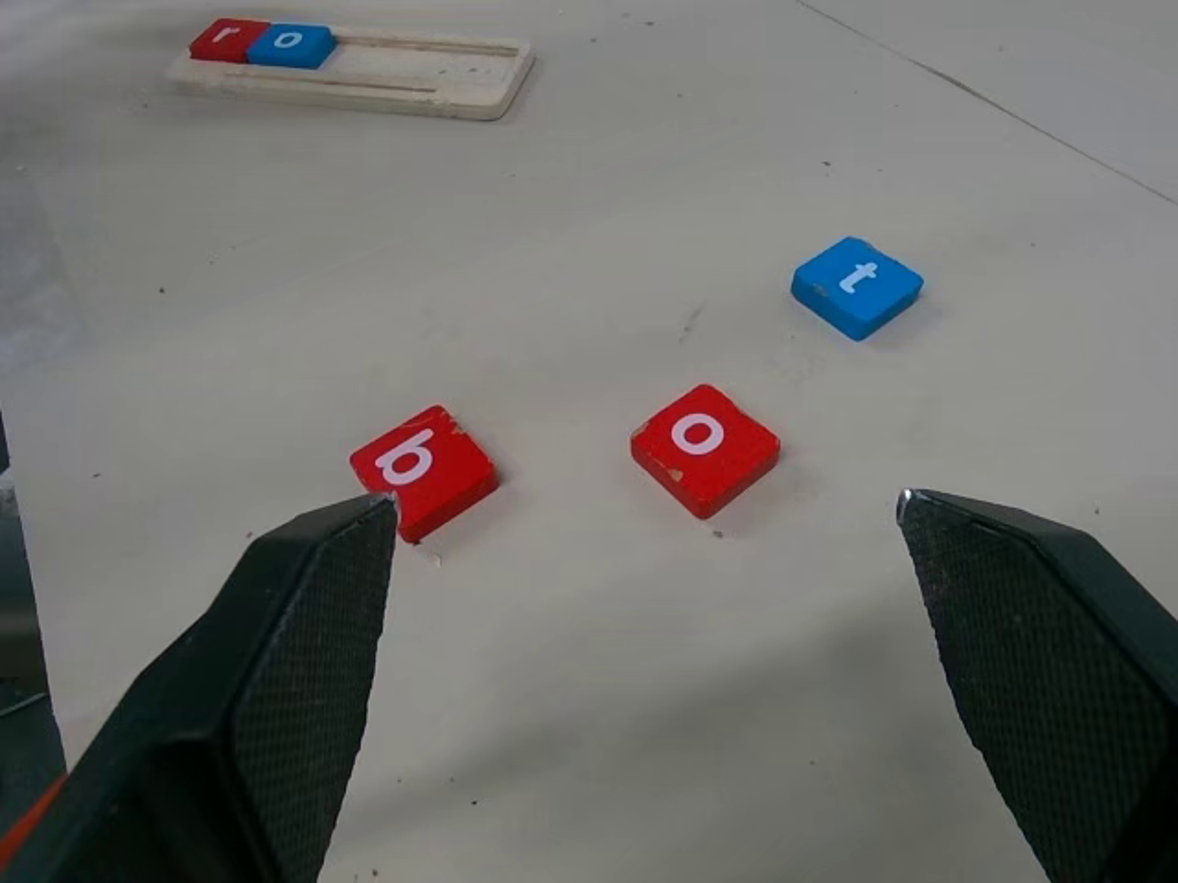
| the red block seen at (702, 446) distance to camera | 19.2cm. |
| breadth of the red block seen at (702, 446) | 3.0cm. |
